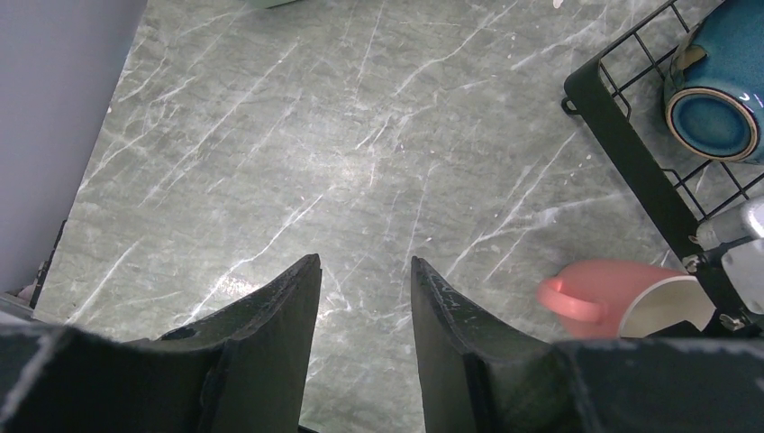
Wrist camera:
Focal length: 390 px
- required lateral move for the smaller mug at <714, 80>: Right.
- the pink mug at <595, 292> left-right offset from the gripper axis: 153 millimeters right.
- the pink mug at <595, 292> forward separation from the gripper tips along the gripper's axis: 49 millimeters.
